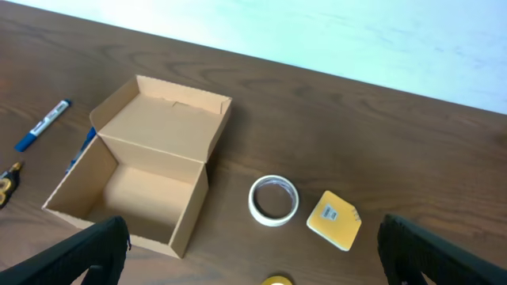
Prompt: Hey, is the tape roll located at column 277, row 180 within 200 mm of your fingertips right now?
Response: No

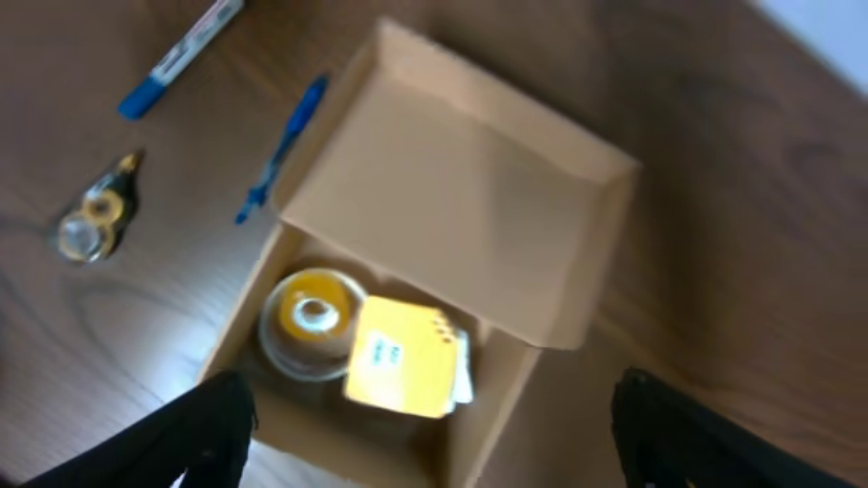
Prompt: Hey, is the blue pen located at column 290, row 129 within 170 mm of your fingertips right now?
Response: No

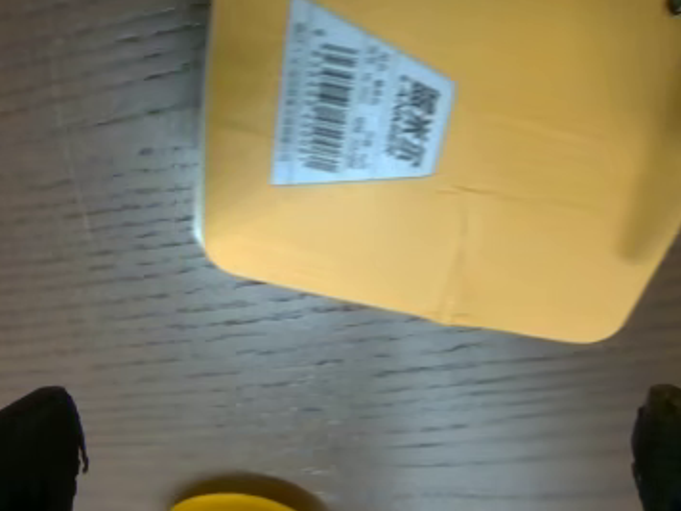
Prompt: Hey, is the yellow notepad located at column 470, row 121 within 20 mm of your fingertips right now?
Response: No

